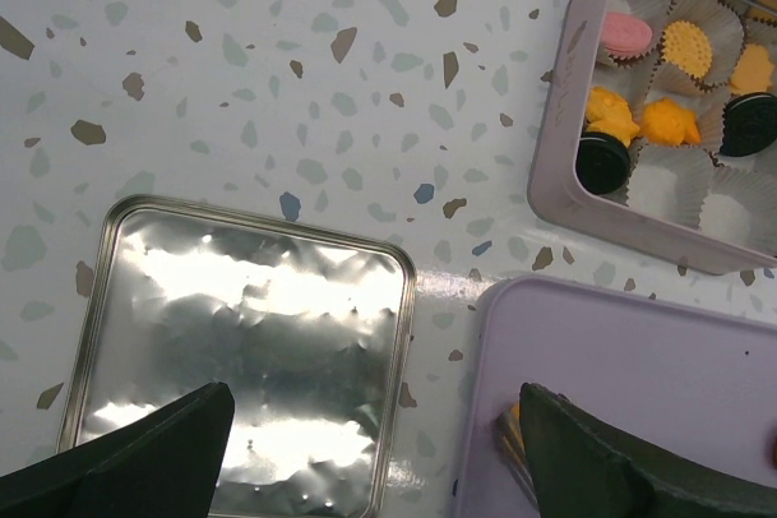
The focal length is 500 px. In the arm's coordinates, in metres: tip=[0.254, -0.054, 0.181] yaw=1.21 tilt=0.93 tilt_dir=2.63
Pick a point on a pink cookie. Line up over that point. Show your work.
Pink cookie: pixel (627, 37)
Spot straight below the gripper: (331, 368)
Error right in the image ≈ 0.196 m
Error up in the image ≈ 0.228 m
Image right, in the arm's axes = (cos(yaw), sin(yaw)) = (cos(1.21), sin(1.21)) = (0.353, 0.936)
Image up, in the arm's axes = (-sin(yaw), cos(yaw)) = (-0.936, 0.353)
Move = error right · image right + error up · image up = 0.196 · (0.353, 0.936) + 0.228 · (-0.936, 0.353) = (-0.144, 0.264) m
Goal = tip + move = (0.254, -0.054) + (-0.144, 0.264) = (0.110, 0.210) m
Distance to move = √((-0.144)² + 0.264²) = 0.301 m
Lined up already (within 0.02 m)? 0.301 ≥ 0.02, so no
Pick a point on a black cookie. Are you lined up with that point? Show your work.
Black cookie: pixel (757, 118)
Spot straight below the gripper: (331, 368)
Error right in the image ≈ 0.296 m
Error up in the image ≈ 0.179 m
Image right, in the arm's axes = (cos(yaw), sin(yaw)) = (cos(1.21), sin(1.21)) = (0.353, 0.936)
Image up, in the arm's axes = (-sin(yaw), cos(yaw)) = (-0.936, 0.353)
Move = error right · image right + error up · image up = 0.296 · (0.353, 0.936) + 0.179 · (-0.936, 0.353) = (-0.063, 0.340) m
Goal = tip + move = (0.254, -0.054) + (-0.063, 0.340) = (0.191, 0.286) m
Distance to move = √((-0.063)² + 0.340²) = 0.346 m
Lined up (within 0.02 m)? 0.346 ≥ 0.02, so no
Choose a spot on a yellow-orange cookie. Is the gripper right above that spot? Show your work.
Yellow-orange cookie: pixel (689, 50)
Spot straight below the gripper: (331, 368)
Error right in the image ≈ 0.257 m
Error up in the image ≈ 0.234 m
Image right, in the arm's axes = (cos(yaw), sin(yaw)) = (cos(1.21), sin(1.21)) = (0.353, 0.936)
Image up, in the arm's axes = (-sin(yaw), cos(yaw)) = (-0.936, 0.353)
Move = error right · image right + error up · image up = 0.257 · (0.353, 0.936) + 0.234 · (-0.936, 0.353) = (-0.128, 0.323) m
Goal = tip + move = (0.254, -0.054) + (-0.128, 0.323) = (0.126, 0.269) m
Distance to move = √((-0.128)² + 0.323²) = 0.347 m
Lined up (within 0.02 m)? 0.347 ≥ 0.02, so no
